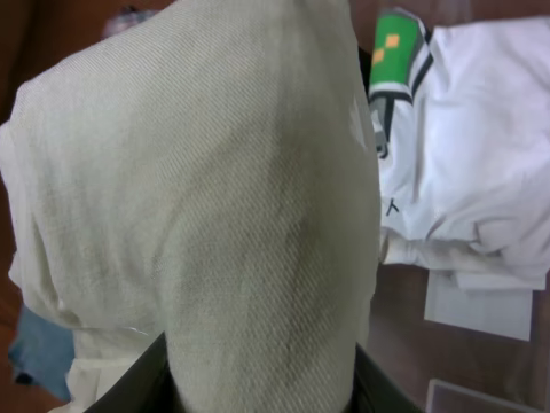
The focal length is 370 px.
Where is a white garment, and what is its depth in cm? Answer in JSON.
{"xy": [492, 201], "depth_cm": 22.9}
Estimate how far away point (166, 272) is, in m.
0.07
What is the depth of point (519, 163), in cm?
22.7
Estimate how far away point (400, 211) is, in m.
0.26
